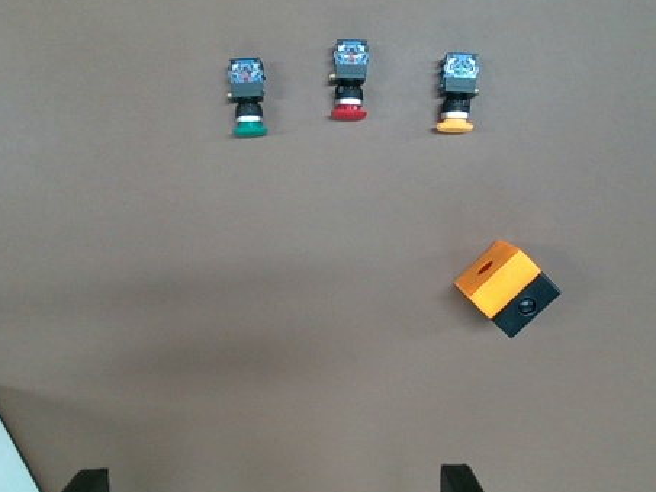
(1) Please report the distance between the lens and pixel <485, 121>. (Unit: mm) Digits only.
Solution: 629
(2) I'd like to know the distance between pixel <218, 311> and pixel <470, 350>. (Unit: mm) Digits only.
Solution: 303
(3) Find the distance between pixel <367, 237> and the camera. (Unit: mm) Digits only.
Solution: 647
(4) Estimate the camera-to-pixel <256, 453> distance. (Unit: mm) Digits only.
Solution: 687
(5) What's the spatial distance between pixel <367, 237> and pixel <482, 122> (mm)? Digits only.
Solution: 178
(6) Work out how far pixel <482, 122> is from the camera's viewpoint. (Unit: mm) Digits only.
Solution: 628
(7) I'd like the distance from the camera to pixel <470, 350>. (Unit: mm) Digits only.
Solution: 667
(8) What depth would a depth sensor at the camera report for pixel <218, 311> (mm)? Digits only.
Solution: 660
